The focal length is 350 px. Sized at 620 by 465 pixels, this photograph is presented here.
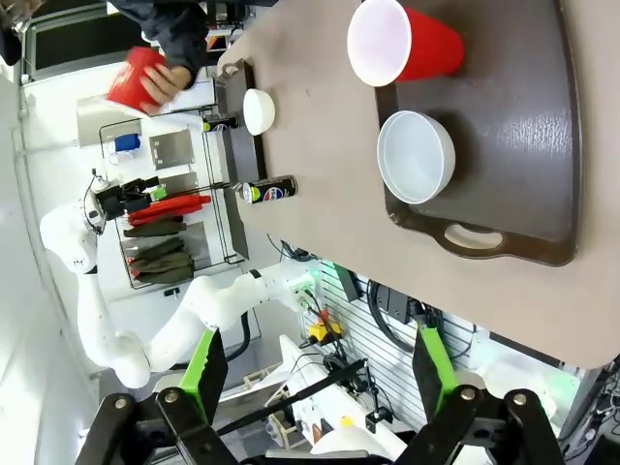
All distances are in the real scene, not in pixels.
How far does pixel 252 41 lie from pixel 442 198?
0.682 m

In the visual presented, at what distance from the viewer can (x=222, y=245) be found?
435.6cm

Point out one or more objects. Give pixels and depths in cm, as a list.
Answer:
- table (320,145): 67.1 cm

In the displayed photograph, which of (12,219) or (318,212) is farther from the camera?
(12,219)

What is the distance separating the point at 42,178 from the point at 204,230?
2.205 meters

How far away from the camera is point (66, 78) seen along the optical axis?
309.7cm

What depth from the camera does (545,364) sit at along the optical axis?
1.513ft

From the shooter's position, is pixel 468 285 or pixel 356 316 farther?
pixel 356 316

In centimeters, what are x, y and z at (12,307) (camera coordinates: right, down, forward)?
(-293.3, 66.4, 249.4)

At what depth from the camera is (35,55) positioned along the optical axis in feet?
9.233

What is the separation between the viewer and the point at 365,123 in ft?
1.760

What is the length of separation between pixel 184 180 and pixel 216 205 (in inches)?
19.93

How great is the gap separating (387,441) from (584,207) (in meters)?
0.849

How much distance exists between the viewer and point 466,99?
0.361 metres

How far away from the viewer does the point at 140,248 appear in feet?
12.853

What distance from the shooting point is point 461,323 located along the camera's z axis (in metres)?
0.648

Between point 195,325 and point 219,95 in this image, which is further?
point 219,95

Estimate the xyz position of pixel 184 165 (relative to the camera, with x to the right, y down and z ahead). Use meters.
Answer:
(-1.526, -0.903, 3.994)
